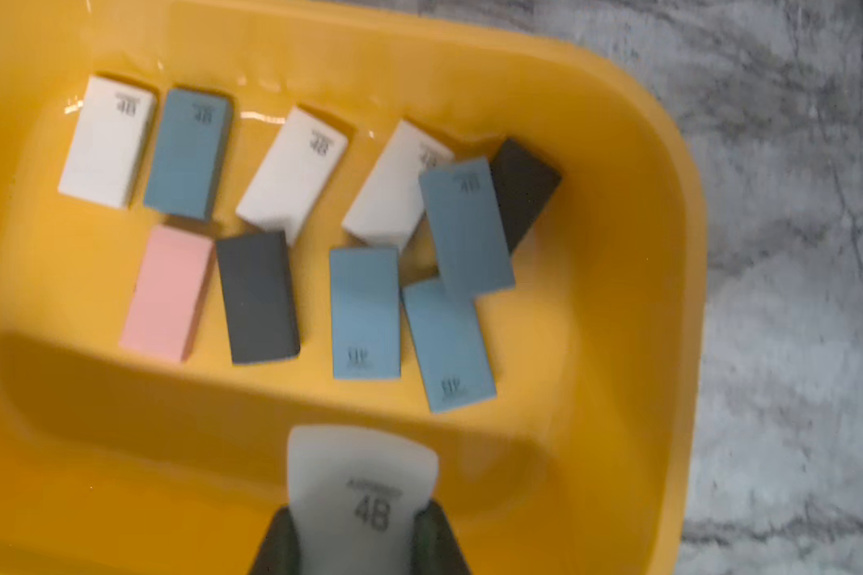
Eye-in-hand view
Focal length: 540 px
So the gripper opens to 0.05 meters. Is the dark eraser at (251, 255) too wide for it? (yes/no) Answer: No
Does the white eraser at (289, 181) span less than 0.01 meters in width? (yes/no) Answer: No
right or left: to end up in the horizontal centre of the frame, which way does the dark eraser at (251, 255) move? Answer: Right
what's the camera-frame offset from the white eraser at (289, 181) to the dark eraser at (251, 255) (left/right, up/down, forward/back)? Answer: 0.013 meters to the left, 0.026 meters down, 0.008 meters back
